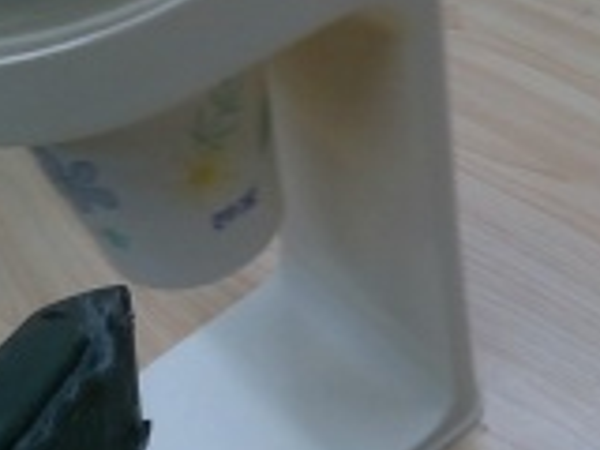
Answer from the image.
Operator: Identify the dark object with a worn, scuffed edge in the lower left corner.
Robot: It appears to be one of the gripper's fingers or jaws.
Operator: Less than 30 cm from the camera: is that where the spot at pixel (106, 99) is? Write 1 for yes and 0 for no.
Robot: 1
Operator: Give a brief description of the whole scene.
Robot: A white stand with a rounded top and a flat base rests on a pale wooden surface. A whitish, cup-shaped piece with colourful decorations hangs below the top, and a dark, worn object pokes in from the lower left. The image is slightly blurry.
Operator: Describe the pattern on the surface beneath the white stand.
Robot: Light wood grain
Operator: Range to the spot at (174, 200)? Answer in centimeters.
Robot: about 19.4 cm
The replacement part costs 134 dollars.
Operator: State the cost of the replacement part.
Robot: 134 dollars
